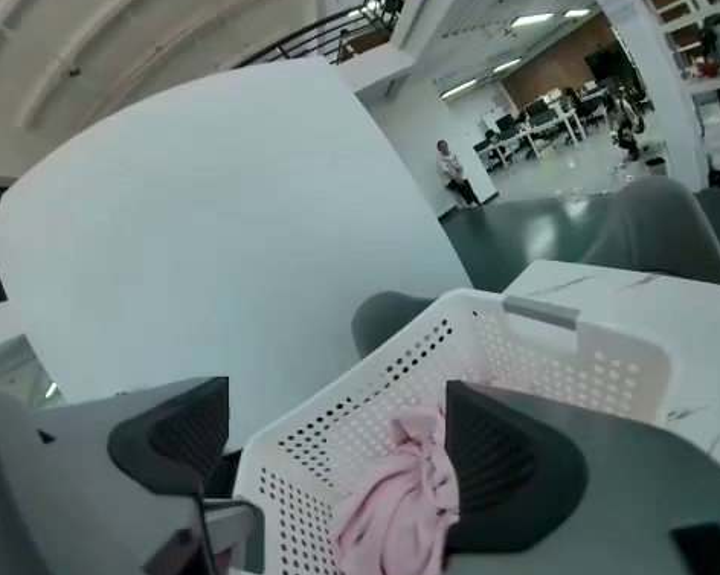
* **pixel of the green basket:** Not in this picture
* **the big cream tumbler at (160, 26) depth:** Big cream tumbler not visible
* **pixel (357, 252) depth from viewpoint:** 4.5 feet
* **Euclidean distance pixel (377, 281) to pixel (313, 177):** 2.4 feet
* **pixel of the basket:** (522, 346)
